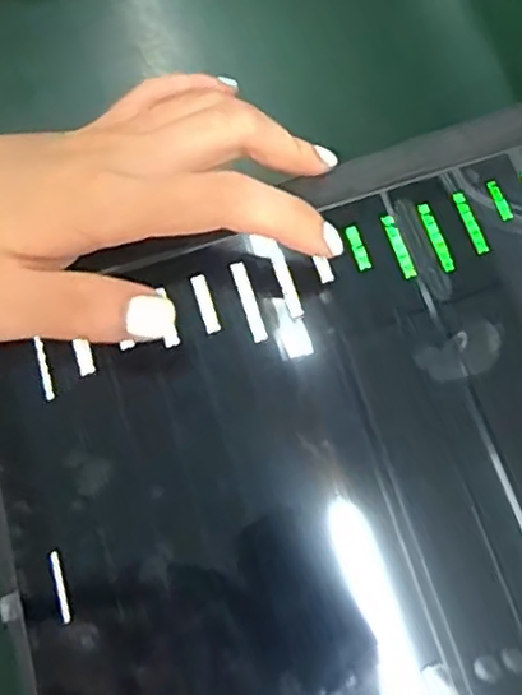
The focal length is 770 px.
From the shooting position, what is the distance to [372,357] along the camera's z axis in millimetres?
249

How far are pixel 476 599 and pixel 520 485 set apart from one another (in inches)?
1.35

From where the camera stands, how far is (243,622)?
9.52 inches

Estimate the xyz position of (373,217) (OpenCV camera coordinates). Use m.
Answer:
(0.039, -0.045, 0.258)

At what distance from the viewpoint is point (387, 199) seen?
25.9 cm

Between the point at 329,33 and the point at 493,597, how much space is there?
380mm

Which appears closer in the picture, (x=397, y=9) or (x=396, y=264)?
(x=396, y=264)

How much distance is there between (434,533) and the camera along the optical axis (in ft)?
0.788

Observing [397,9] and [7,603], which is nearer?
[7,603]

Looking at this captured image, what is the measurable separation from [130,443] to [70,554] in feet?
0.108

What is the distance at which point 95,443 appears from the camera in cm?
24.7

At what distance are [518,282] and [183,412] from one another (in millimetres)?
116

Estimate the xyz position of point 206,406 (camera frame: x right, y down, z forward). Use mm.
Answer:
(-16, 16, 250)

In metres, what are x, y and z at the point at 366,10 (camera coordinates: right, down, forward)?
(0.070, -0.223, 0.478)

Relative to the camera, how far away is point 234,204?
21.9cm

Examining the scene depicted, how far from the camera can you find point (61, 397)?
24.8cm

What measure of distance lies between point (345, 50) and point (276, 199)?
320mm

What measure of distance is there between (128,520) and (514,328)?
5.17 inches

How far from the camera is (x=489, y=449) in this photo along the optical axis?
0.243m

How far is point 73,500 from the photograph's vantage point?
24.3 cm

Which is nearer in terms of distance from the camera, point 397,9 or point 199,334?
point 199,334
